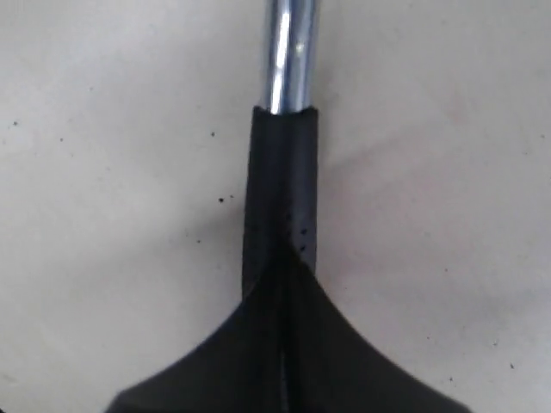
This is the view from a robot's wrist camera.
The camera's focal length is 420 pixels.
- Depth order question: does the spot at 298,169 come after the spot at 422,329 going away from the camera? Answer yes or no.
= No
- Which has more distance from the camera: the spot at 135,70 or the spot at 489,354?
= spot at 489,354
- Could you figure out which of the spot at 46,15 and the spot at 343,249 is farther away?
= spot at 343,249
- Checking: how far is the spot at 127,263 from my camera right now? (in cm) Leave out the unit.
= 14.8
